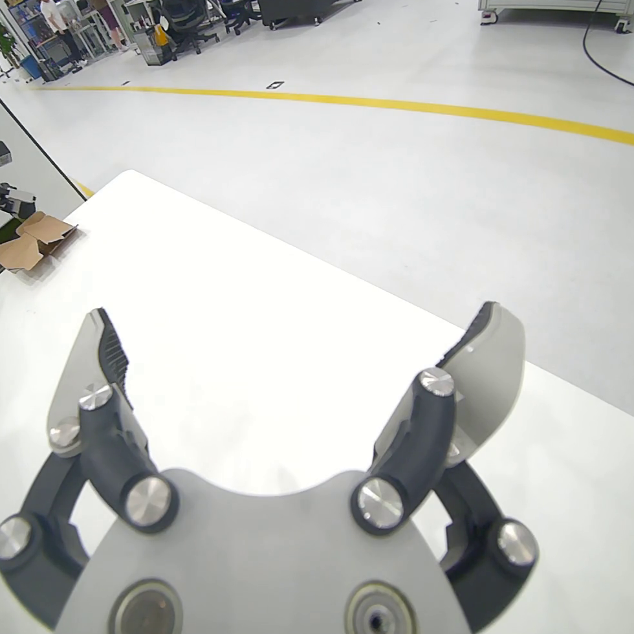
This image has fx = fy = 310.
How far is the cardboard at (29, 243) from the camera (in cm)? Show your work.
True span ≈ 13.7 cm
Edge pixels: (3, 266), (58, 219)
Span in the image = √((58 − 3)² + (266 − 219)²) = 72 px
Depth = focal length × true span ÷ span in the image = 310 × 13.7 ÷ 72 = 59.0 cm
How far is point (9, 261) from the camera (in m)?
0.57
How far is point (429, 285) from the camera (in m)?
1.03
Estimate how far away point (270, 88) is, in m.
1.85
